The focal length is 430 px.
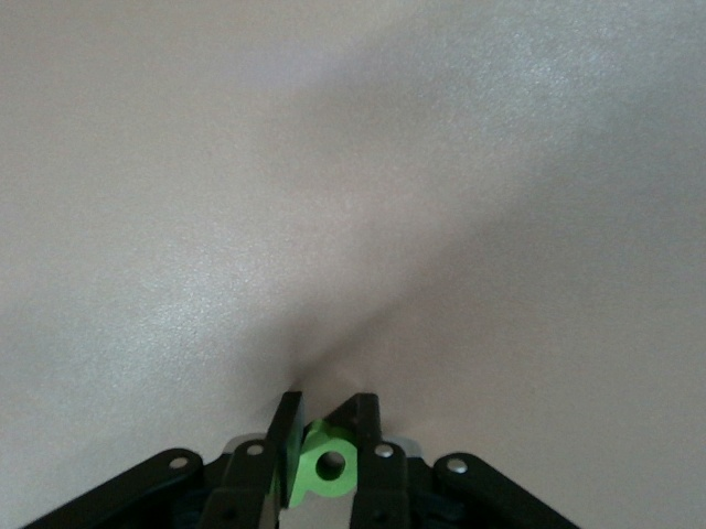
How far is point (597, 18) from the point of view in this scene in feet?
0.447

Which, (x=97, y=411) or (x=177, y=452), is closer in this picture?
(x=177, y=452)

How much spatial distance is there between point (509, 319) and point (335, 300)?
62 mm

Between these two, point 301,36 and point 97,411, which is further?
point 97,411

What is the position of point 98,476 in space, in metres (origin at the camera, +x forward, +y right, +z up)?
(0.164, -0.100, -0.081)

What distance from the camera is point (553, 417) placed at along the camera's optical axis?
15.7 cm

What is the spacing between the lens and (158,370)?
0.516 ft

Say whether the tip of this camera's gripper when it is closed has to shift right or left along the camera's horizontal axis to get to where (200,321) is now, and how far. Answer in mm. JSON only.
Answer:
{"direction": "left", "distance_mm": 46}

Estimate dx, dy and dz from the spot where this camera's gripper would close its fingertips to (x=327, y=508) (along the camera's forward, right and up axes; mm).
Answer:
(0, -1, -31)

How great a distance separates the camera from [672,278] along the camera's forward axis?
0.148 meters

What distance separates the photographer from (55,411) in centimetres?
16.1

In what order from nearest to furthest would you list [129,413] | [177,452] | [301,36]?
[177,452], [301,36], [129,413]

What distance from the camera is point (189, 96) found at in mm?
142

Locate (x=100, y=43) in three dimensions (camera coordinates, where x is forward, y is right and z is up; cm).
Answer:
(14.0, -8.5, 7.5)

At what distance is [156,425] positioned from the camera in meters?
0.161

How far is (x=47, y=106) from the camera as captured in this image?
0.144 m

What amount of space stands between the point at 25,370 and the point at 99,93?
0.105m

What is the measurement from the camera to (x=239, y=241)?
14.9 centimetres

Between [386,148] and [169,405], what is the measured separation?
0.403ft

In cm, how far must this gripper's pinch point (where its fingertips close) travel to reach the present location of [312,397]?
1.8

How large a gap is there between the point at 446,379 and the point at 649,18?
137mm

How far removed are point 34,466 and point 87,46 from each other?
0.513ft

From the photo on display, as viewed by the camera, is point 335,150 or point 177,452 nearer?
point 177,452

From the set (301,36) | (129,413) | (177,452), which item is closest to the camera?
(177,452)

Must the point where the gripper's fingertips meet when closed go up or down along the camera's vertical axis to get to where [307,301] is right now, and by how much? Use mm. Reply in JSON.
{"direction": "up", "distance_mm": 51}

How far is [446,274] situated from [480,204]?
0.088 ft

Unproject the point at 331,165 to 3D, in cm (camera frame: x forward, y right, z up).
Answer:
(14.5, -0.8, 3.5)
